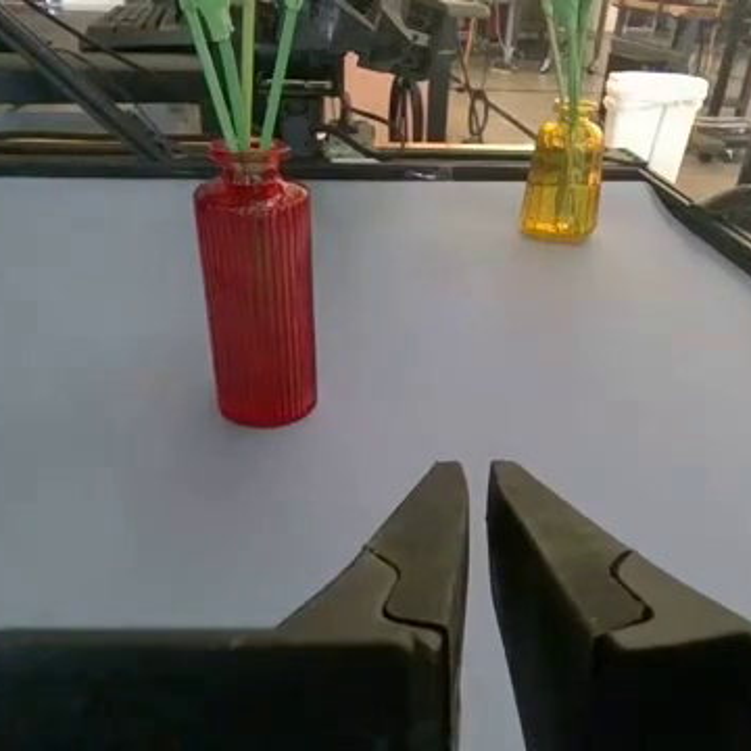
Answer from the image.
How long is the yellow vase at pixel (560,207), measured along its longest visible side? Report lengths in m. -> 0.110 m or so.
